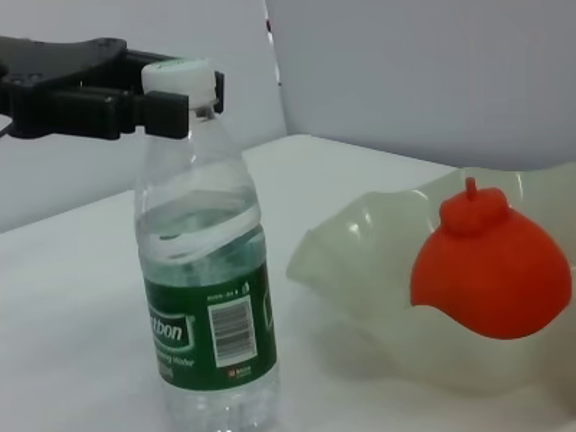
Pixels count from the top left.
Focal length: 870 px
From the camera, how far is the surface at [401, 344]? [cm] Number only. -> 46.0
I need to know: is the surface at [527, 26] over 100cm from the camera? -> no
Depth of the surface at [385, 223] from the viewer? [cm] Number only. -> 57.0
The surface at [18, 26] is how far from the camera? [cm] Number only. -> 84.0
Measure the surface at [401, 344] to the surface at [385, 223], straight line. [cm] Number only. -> 12.6
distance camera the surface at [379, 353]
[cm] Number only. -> 50.1
